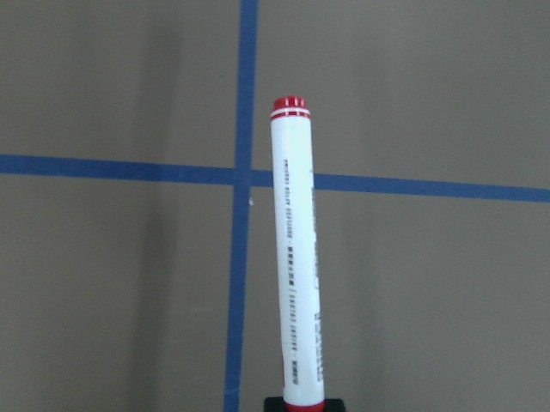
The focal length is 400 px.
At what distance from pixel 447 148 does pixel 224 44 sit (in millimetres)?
157

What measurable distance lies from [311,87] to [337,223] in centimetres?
8.4

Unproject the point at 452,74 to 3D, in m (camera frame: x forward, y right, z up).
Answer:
(0.257, 0.114, 0.086)

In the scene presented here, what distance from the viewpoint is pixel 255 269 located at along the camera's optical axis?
0.795ft

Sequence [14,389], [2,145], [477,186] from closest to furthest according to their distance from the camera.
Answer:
[2,145] < [14,389] < [477,186]

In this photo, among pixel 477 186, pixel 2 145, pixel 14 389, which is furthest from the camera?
pixel 477 186

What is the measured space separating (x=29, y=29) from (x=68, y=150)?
0.060 metres

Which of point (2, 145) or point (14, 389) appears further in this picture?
point (14, 389)

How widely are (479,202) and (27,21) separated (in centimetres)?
28.7

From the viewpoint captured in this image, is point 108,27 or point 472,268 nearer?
point 108,27

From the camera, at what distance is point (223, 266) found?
0.237 m

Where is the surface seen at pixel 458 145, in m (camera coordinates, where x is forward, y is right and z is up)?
(0.266, 0.122, 0.042)

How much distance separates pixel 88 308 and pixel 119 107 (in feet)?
0.366

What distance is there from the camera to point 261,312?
0.815ft

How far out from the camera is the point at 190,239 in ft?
0.752

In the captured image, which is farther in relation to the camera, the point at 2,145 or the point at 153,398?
the point at 153,398

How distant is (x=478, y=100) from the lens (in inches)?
10.44

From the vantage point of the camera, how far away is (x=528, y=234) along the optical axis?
28.9 cm

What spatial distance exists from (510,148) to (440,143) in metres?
0.058

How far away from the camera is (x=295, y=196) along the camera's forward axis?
127mm

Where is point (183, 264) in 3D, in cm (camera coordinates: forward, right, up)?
(23.1, -5.3, -3.3)

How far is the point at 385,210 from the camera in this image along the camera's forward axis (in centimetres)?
25.8

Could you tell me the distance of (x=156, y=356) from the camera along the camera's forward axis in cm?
23.6
